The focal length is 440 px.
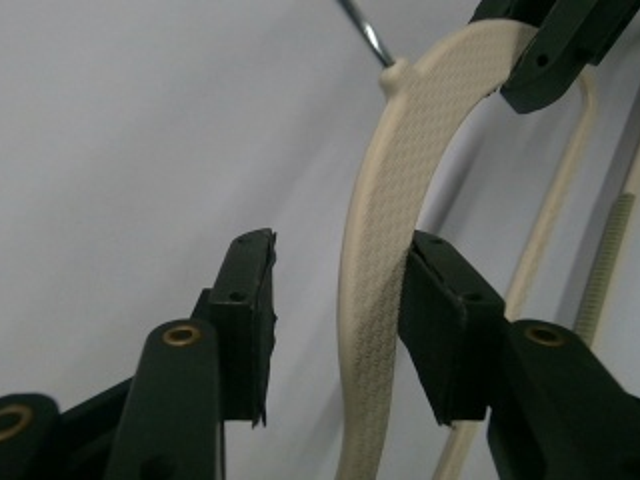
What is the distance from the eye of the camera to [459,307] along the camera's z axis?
2.94 inches

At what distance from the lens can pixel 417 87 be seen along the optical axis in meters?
0.083

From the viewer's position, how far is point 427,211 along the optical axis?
7.27 inches

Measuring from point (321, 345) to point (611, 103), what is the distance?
0.588 feet

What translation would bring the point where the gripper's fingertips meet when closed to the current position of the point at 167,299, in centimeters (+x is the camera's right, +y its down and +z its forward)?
(-6.1, 1.5, 5.0)

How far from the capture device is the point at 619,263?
17.7 cm

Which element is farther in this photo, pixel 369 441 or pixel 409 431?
pixel 409 431

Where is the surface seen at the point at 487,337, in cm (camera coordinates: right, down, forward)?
(2.8, 1.6, 7.4)

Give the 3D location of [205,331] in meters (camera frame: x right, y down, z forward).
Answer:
(-0.020, 0.015, 0.072)

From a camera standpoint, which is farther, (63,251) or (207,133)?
(207,133)

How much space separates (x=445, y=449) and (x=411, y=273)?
85 millimetres

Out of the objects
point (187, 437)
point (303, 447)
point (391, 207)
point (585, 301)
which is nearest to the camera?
point (187, 437)

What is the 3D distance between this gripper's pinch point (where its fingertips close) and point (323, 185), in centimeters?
8.0

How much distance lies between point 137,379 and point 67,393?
11.3cm

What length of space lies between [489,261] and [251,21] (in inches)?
6.82

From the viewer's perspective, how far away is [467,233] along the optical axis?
0.181m

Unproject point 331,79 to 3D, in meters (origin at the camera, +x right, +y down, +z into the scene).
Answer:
(0.005, -0.080, 0.216)

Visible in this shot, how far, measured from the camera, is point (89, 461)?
59mm

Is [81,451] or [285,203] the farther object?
[285,203]

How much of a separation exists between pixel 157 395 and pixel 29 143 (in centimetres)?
19.0

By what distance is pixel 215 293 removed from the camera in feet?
0.258

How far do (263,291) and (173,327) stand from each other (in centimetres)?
1.9

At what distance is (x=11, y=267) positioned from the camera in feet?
0.547

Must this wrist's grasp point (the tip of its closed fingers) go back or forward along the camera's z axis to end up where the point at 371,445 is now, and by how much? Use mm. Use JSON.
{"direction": "back", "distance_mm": 20}

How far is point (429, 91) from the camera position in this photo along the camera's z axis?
0.085m

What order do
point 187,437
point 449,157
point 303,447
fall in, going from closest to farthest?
1. point 187,437
2. point 303,447
3. point 449,157

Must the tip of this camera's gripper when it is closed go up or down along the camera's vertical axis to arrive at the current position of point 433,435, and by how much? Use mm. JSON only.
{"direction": "down", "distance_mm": 58}
